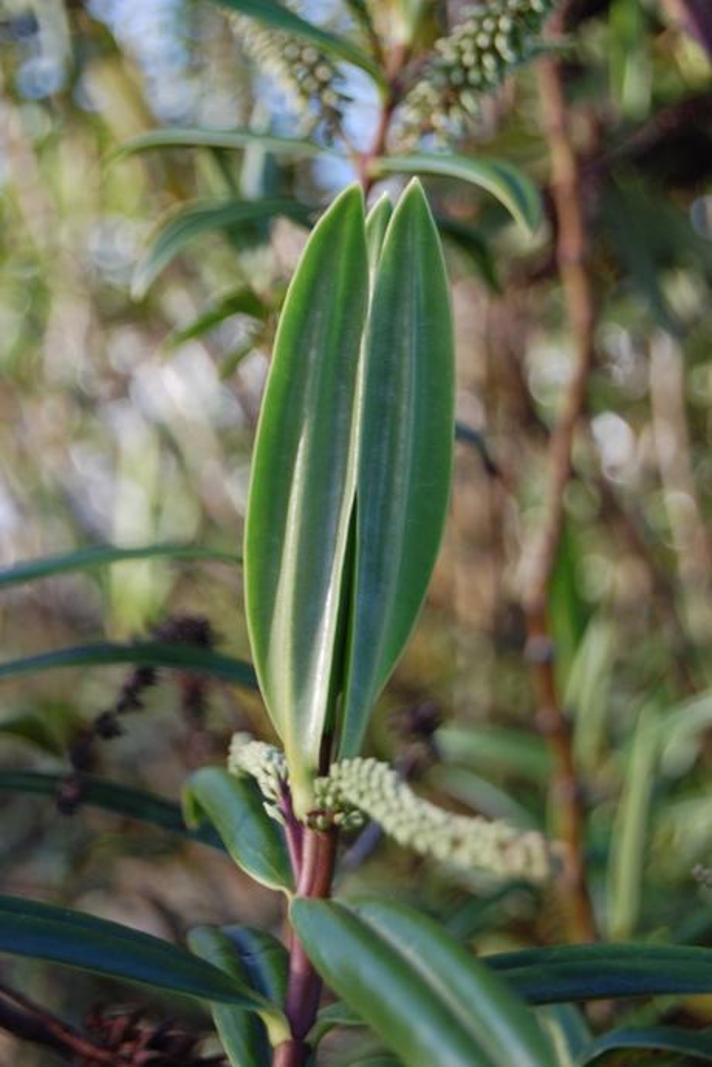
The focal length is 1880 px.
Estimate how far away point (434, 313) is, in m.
0.276
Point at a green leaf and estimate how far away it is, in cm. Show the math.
Pixel: (305, 489)
Edges: (296, 804), (352, 187)
Span in pixels = √((352 - 296)² + (804 - 187)²) = 620 px
Actual span ≈ 9.0 cm
Depth = focal length · actual span / span in pixels = 1880 · 9.0 / 620 = 27.3 cm
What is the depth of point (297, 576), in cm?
27.3
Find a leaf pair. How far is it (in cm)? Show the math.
Pixel: (347, 470)
Edges: (305, 809), (412, 183)
Span in pixels = √((412 - 305)² + (809 - 183)²) = 635 px
Actual span ≈ 9.2 cm
Depth = focal length · actual span / span in pixels = 1880 · 9.2 / 635 = 27.2 cm
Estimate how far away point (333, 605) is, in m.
0.271
